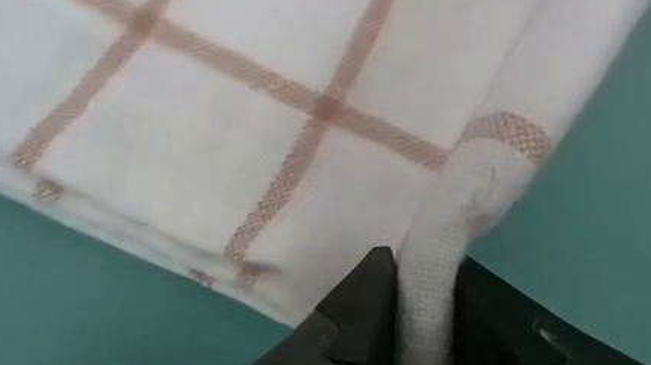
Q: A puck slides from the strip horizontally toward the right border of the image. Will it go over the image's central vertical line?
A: Yes
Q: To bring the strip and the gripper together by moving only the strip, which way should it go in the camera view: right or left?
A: Right
